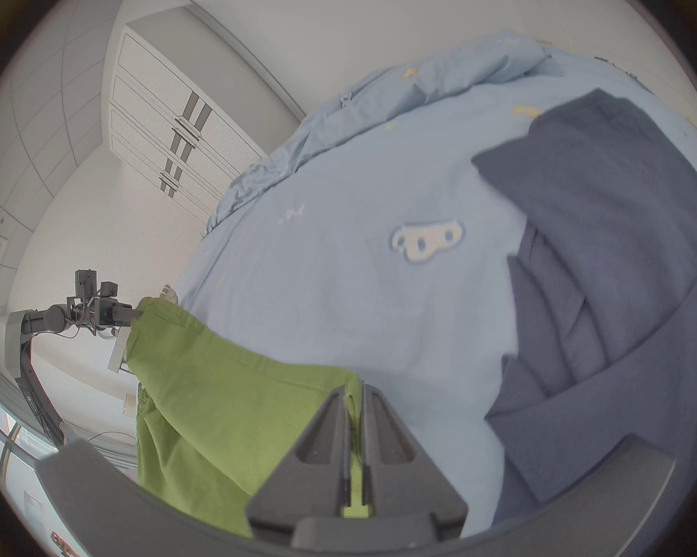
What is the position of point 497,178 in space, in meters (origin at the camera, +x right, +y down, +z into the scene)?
(0.104, -0.070, 0.110)

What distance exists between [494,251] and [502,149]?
97 millimetres

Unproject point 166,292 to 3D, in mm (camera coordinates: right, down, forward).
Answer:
(-540, 37, 462)

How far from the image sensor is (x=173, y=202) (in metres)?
1.73

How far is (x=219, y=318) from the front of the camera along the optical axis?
261 millimetres

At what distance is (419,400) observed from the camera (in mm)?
82

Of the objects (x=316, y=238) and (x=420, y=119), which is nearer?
(x=316, y=238)

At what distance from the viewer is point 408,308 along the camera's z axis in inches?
4.39

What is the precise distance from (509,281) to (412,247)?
65 mm

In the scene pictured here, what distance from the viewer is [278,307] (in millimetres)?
185

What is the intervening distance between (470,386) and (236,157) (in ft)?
5.21

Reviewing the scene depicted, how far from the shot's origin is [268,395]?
127 mm

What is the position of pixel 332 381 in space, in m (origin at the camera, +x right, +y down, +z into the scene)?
(-0.009, 0.059, 0.106)

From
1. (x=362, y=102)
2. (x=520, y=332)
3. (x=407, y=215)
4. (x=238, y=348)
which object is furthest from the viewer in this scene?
(x=362, y=102)

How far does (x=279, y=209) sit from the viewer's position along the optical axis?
0.35 m

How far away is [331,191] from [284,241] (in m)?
0.09

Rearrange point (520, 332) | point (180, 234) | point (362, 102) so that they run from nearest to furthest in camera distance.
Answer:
point (520, 332) → point (362, 102) → point (180, 234)

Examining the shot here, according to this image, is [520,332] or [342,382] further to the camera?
[342,382]

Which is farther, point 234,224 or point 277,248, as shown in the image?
point 234,224

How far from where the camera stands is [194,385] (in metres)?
0.18

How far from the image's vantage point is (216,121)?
2.886 ft

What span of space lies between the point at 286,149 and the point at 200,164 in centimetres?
132.7

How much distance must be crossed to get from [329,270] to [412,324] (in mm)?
88
